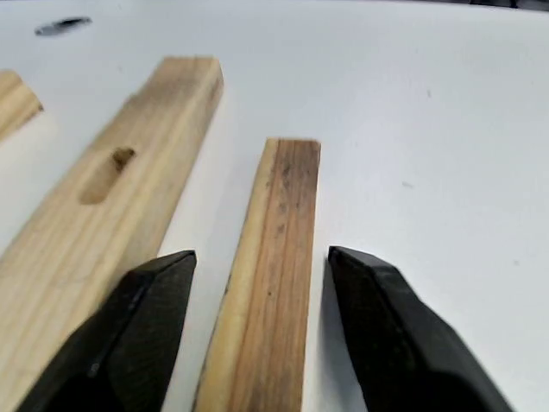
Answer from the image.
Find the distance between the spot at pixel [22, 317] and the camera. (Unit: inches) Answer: 2.8 inches
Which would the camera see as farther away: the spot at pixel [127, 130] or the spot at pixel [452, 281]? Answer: the spot at pixel [127, 130]
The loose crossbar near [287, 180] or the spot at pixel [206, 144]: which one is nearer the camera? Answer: the loose crossbar near [287, 180]
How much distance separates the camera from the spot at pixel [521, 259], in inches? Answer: 3.9 inches
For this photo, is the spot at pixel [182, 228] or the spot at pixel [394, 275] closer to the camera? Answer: the spot at pixel [394, 275]
